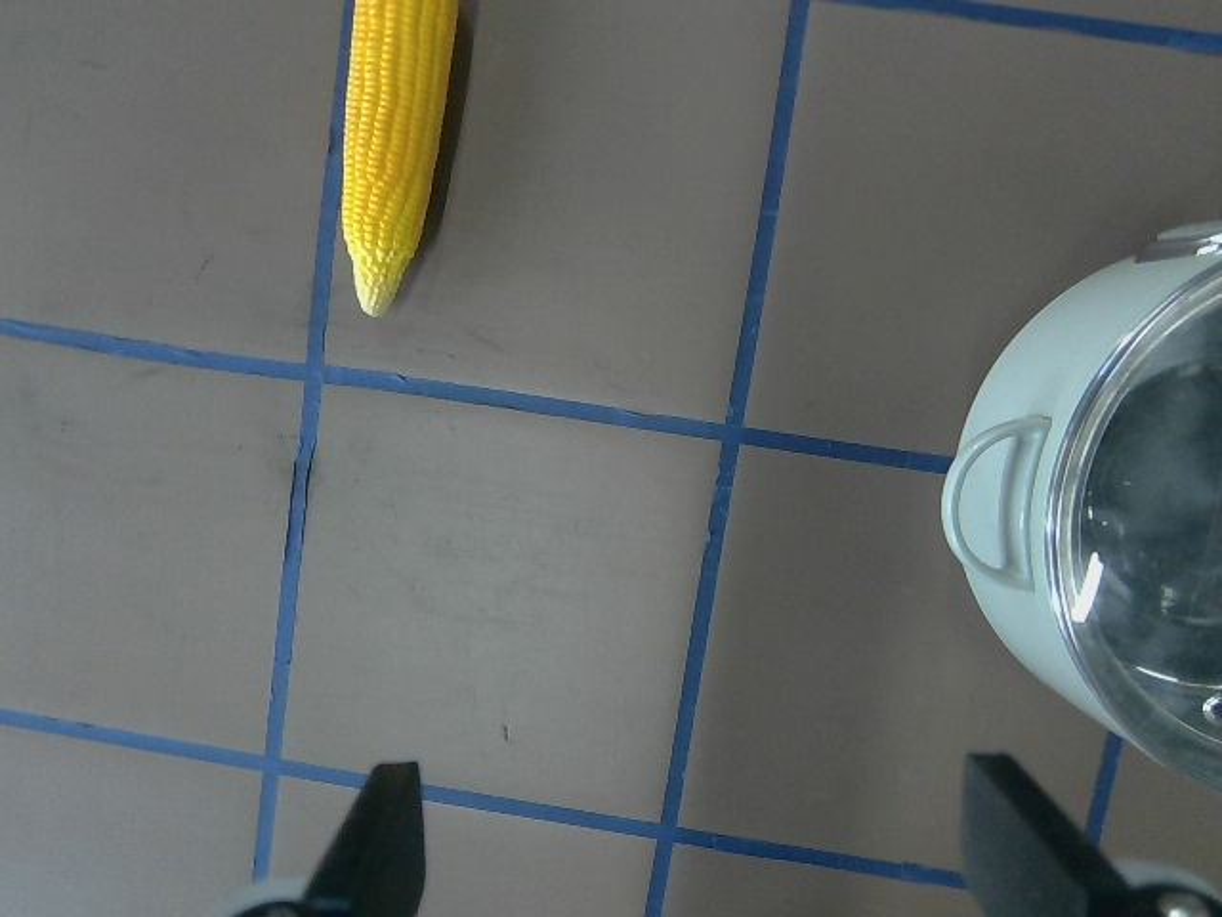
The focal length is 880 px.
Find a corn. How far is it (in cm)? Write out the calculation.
Location: (396, 134)
Edges: (342, 150), (437, 161)
Size in pixels = sqrt((437 - 342)**2 + (161 - 150)**2) = 96 px
Real size ~ 4.8 cm
Depth = focal length * real size / size in pixels = 880 * 4.8 / 96 = 44.0 cm
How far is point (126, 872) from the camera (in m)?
0.54
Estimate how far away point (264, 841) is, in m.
0.53
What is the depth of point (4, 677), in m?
0.53
